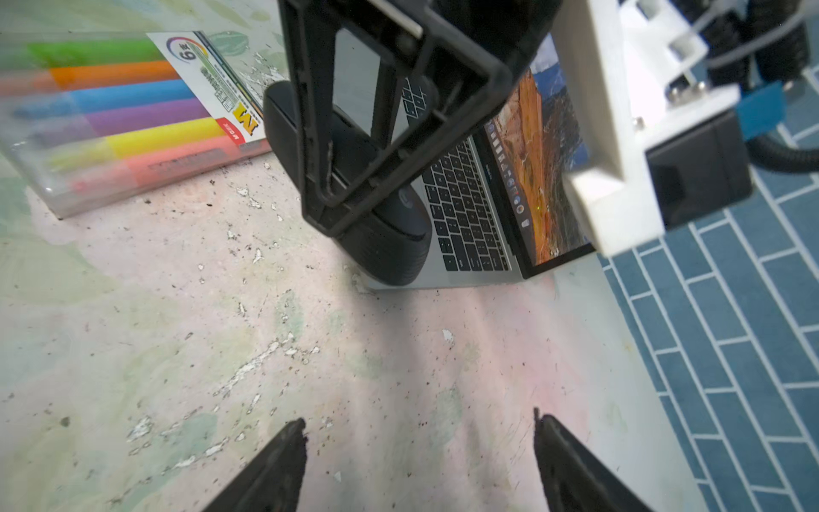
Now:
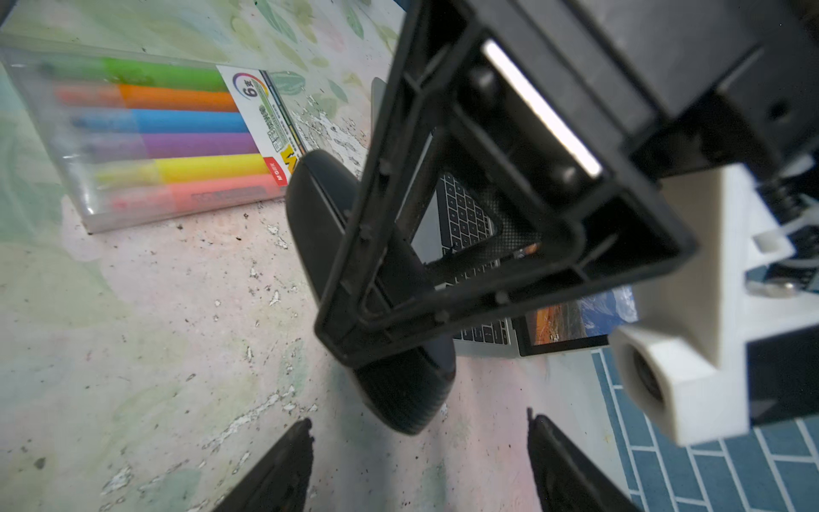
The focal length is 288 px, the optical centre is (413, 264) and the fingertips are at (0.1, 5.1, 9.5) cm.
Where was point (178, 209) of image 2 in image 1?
[140, 183]
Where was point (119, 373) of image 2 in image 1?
[119, 339]
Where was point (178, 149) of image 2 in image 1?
[125, 123]
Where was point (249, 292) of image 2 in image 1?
[231, 253]
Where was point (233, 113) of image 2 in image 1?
[176, 80]
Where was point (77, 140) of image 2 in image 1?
[21, 129]
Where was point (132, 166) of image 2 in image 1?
[83, 147]
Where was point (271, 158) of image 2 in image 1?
[223, 119]
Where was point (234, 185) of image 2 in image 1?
[191, 151]
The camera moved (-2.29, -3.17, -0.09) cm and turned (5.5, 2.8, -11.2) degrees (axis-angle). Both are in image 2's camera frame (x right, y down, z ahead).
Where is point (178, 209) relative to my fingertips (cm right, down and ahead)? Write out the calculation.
Match in image 1: (140, 183)
Lens distortion: small
Without the rotation = (140, 183) rotated by (-5.5, -2.8, 11.2) degrees = (140, 156)
Disparity in y = 156 - 209 = -53 px
Pixels from centre = 156 - 264 = -108 px
Depth = (focal length * move down - pixels from centre * move ahead) / disparity = (288 * (-3.17) - (-108) * (-0.09)) / (-53) = (-912.96 - 9.72) / (-53) = -922.68 / (-53) = 17.4 cm
Right of the camera = (x - centre x) * depth / focal length = (178 - 413) * 17.4 / 288 = -14.2 cm
Down from the camera = (y - centre y) * depth / focal length = (209 - 264) * 17.4 / 288 = -3.3 cm
Offset = (right, down, depth) - fingertips = (-14.2, -3.3, 17.4) - (0.1, 5.1, 9.5) = (-14.3, -8.4, 7.9) cm
If I closed now, would that point be between the fingertips? no
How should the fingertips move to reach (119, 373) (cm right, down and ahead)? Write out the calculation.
Match in image 1: (119, 339)
Lens distortion: small
Without the rotation = (119, 339) rotated by (-5.5, -2.8, 11.2) degrees = (69, 309)
Disparity in y = 309 - 373 = -64 px
Pixels from centre = 309 - 264 = 45 px
Depth = (focal length * move down - pixels from centre * move ahead) / disparity = (288 * (-3.17) - 45 * (-0.09)) / (-64) = (-912.96 - (-4.05)) / (-64) = -908.91 / (-64) = 14.2 cm
Right of the camera ≈ -14.6 cm
Down from the camera ≈ 5.0 cm
Offset = (right, down, depth) - fingertips = (-14.6, 5.0, 14.2) - (0.1, 5.1, 9.5) = (-14.7, -0.1, 4.7) cm
If I closed now, would that point be between the fingertips? no
